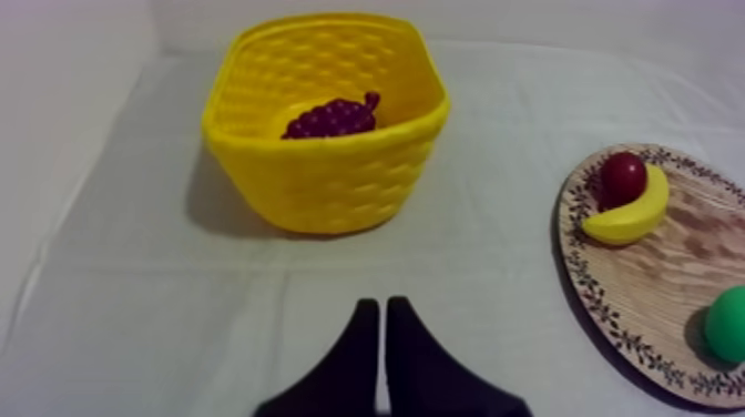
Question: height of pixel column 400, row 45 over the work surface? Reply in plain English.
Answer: It's 8.5cm up.

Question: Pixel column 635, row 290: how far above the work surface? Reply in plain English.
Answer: Its height is 0.0cm.

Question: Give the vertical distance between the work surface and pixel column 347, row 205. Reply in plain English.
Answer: Its height is 4.6cm.

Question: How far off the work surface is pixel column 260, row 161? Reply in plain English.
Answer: Its height is 10.0cm.

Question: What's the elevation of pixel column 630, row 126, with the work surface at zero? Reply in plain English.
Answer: Its height is 0.0cm.

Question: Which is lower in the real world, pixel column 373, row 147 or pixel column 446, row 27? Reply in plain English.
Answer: Pixel column 446, row 27 is lower.

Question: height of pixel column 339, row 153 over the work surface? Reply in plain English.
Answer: Its height is 10.7cm.

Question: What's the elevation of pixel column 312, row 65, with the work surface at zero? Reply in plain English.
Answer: It's 5.2cm up.

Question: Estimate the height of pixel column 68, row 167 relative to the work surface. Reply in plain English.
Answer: It's 2.1cm up.

